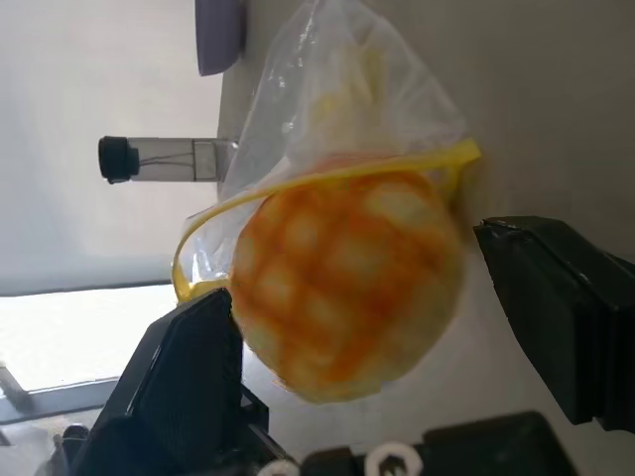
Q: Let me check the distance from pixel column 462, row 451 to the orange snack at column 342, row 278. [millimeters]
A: 45 millimeters
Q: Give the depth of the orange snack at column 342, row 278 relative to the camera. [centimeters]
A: 8.8 centimeters
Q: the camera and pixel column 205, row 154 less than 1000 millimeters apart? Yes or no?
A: Yes
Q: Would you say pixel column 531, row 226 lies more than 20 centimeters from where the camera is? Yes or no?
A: No
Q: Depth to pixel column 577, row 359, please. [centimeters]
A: 6.3 centimeters
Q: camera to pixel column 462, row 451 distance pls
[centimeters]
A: 5.0 centimeters
